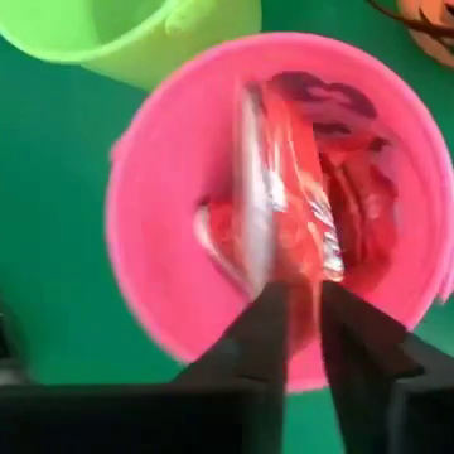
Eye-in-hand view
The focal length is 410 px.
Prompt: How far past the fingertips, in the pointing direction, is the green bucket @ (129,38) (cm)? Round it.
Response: 11 cm forward.

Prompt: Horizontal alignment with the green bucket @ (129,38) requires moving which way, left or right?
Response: Left, no doubt.

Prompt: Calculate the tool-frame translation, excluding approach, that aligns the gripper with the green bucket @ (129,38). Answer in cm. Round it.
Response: Move the gripper 8 cm left and 7 cm up.

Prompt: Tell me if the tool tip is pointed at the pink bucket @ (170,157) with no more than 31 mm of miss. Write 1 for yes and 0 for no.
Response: 0

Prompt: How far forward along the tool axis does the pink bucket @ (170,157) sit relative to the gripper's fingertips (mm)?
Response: I'd say 112 mm.

